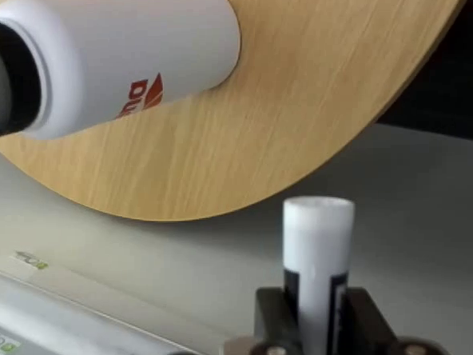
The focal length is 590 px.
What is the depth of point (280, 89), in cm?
49.6
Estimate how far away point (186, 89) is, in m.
0.474
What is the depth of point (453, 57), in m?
1.020
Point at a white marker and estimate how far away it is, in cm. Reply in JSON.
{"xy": [317, 216], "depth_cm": 15.6}
